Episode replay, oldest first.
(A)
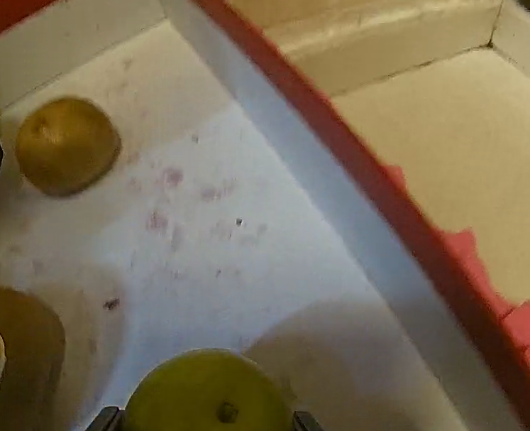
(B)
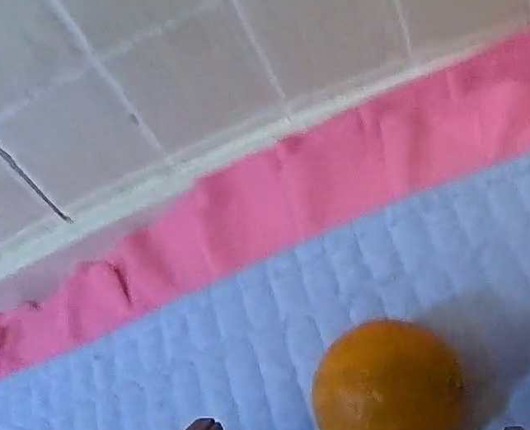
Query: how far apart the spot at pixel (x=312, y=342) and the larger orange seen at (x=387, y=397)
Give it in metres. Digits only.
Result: 0.078
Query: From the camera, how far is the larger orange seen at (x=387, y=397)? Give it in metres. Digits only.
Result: 0.195
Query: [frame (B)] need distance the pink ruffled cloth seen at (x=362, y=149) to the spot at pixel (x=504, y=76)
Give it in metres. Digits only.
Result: 0.084
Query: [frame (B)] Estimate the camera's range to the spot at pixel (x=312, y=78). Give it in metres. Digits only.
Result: 0.324
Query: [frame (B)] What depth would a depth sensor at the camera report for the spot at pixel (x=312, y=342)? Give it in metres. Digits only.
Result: 0.270
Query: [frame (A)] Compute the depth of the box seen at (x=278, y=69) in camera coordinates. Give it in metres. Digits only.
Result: 0.182
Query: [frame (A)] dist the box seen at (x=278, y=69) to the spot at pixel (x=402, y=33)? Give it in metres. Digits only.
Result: 0.203
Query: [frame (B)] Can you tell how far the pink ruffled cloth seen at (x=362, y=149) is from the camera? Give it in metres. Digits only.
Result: 0.310
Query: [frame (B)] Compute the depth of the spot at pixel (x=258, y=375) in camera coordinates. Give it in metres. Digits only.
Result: 0.271
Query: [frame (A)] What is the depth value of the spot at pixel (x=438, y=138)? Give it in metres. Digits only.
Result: 0.333
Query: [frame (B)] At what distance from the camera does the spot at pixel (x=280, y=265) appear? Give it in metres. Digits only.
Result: 0.302
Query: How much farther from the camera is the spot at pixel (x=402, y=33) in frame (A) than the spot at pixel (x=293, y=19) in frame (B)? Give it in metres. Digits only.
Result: 0.050
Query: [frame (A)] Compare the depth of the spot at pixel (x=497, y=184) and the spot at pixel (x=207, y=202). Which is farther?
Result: spot at pixel (x=497, y=184)
